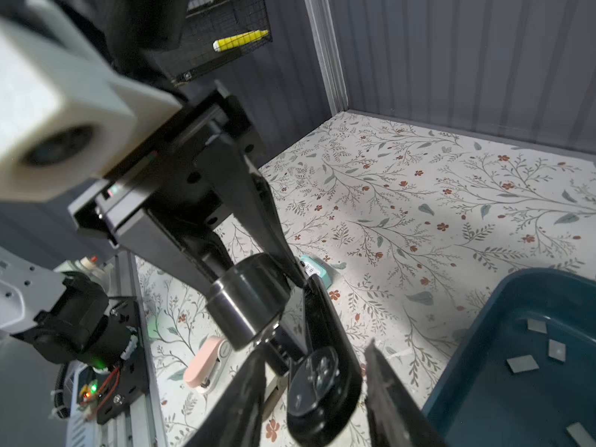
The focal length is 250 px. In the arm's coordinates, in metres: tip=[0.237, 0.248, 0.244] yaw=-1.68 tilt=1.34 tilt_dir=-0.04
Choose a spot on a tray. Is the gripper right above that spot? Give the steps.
Tray: at (490, 408)
Spot straight below the gripper: (313, 363)
Gap right in the picture ~ 0.109 m
Gap up in the picture ~ 0.033 m (as if seen from straight overhead; perspective puts the point's pixel below the landing spot)
Picture right, in the arm's axes = (cos(yaw), sin(yaw)) = (cos(-1.68), sin(-1.68)) = (-0.109, -0.994)
Picture up, in the arm's axes = (-sin(yaw), cos(yaw)) = (0.994, -0.109)
Move = gap right * picture right + gap up * picture up = 0.109 * (-0.109, -0.994) + 0.033 * (0.994, -0.109) = (0.021, -0.112) m
Goal = tip + move = (0.237, 0.248) + (0.021, -0.112) = (0.258, 0.136) m
Length of the move = sqrt(0.021**2 + (-0.112)**2) = 0.114 m
Lined up (within 0.02 m)? 0.114 >= 0.02, so no
